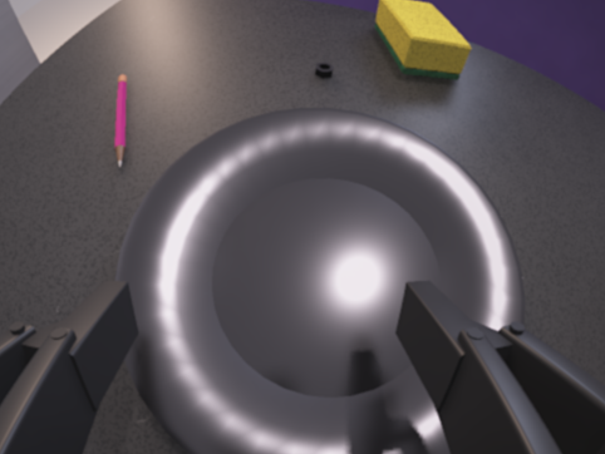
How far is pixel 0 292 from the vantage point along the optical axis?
133 mm

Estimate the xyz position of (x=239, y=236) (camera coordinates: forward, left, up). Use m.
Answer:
(0.158, 0.031, -0.005)

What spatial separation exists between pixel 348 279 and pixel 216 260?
62 millimetres

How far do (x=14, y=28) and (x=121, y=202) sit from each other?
24.78 inches

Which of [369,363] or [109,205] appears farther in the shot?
[109,205]

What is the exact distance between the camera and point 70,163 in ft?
0.595

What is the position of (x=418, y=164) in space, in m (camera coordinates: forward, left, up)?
(0.176, -0.066, 0.035)

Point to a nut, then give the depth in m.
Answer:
[324,70], 0.225 m

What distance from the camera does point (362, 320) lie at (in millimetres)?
141

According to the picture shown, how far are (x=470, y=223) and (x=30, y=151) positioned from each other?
303mm

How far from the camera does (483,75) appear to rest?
260 mm

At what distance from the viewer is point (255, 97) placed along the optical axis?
8.51 inches

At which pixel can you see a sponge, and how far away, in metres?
[421, 39], 0.213 metres

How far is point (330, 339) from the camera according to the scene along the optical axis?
13.7 centimetres

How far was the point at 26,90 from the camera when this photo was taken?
227 mm

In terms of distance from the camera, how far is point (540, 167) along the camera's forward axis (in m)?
0.206

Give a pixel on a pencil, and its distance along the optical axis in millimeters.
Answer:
(121, 118), 193 millimeters

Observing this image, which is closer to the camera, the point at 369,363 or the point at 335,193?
the point at 369,363

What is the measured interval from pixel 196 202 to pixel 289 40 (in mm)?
188
